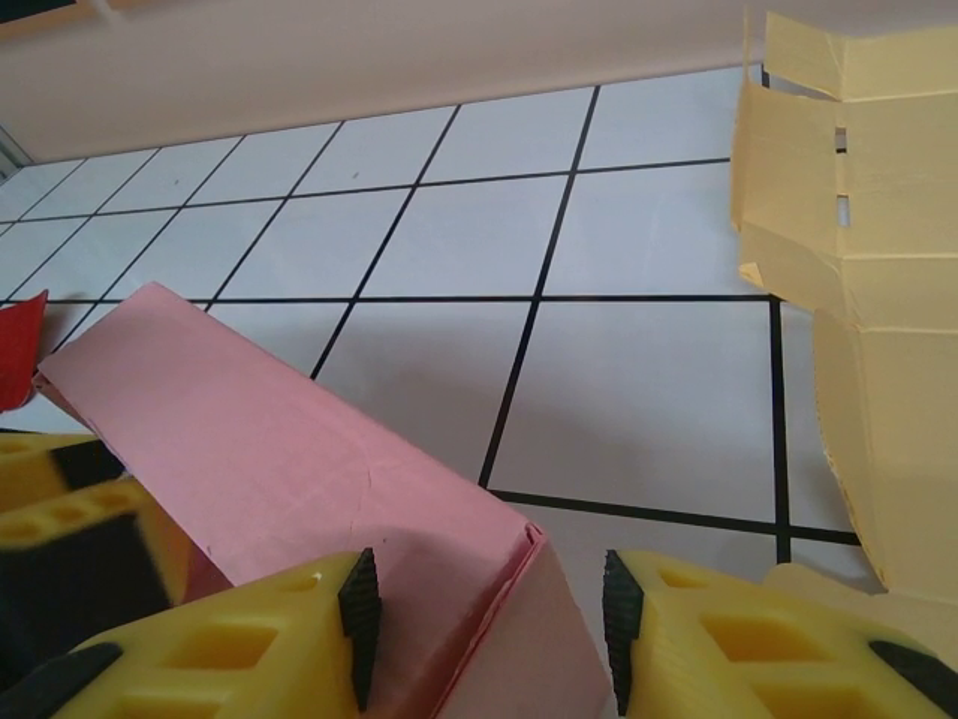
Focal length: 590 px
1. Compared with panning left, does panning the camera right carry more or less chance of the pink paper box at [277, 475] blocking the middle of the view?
less
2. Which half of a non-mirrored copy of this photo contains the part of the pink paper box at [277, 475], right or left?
left
